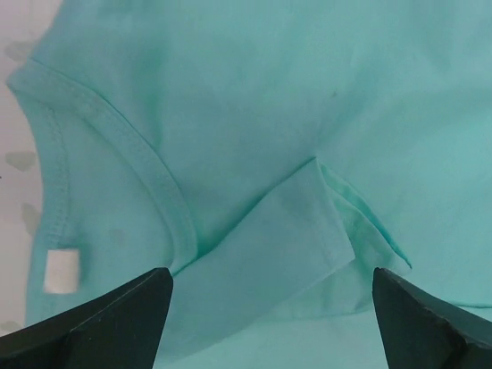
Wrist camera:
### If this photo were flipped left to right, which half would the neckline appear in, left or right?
Right.

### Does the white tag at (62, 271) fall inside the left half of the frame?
Yes.

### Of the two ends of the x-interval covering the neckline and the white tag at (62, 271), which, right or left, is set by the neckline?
Right.

